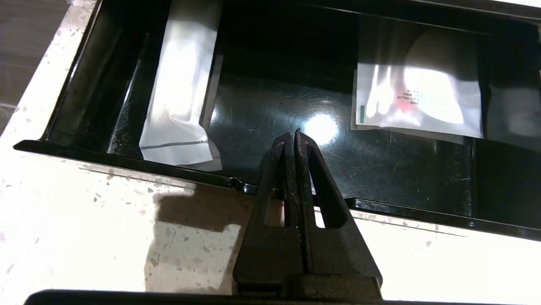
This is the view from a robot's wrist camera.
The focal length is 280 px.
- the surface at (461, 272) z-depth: 0.14 m
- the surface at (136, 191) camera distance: 0.15 m
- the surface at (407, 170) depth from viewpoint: 0.15 m
